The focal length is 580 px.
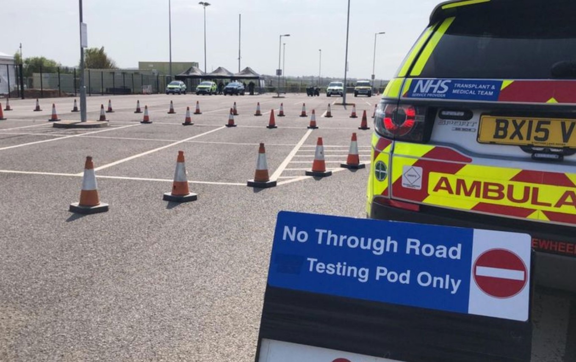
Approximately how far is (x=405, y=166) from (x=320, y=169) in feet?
21.1

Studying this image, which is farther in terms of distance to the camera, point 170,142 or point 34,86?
point 34,86

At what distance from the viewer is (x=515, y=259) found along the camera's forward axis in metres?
2.23

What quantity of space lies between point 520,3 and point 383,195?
131cm

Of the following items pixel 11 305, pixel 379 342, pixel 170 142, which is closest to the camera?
pixel 379 342

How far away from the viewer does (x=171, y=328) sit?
3.70 metres

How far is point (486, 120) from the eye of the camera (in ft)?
10.2

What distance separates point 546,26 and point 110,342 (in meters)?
3.05

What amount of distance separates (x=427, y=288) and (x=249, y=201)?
5.44 metres

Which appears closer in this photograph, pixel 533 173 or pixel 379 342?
pixel 379 342

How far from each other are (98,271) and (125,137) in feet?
36.0

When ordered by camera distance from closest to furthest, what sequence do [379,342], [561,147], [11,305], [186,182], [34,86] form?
[379,342]
[561,147]
[11,305]
[186,182]
[34,86]

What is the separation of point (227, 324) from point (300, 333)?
151 cm

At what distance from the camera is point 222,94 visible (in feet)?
215

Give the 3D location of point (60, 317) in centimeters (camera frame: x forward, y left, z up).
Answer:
(384, 150, -91)

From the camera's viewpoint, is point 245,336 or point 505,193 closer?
point 505,193

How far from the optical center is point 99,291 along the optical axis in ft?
14.2

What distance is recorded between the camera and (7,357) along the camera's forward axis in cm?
330

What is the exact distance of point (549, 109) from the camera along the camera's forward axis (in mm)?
2889

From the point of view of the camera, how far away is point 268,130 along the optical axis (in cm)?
1853

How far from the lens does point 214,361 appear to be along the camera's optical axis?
328 cm

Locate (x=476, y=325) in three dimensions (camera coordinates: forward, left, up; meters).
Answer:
(2.20, -0.71, -0.55)

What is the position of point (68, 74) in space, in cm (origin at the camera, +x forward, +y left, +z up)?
(6228, 2348, 1141)
